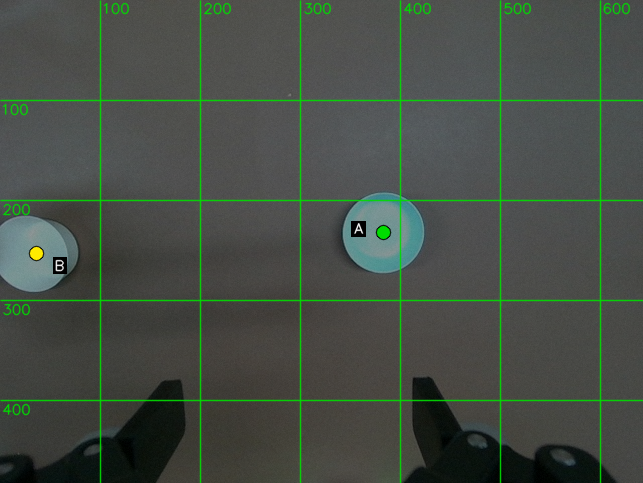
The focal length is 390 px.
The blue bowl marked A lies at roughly 24.1 inches from the camera.
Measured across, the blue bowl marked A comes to 4.9 inches.
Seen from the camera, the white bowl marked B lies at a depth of 23.5 inches.
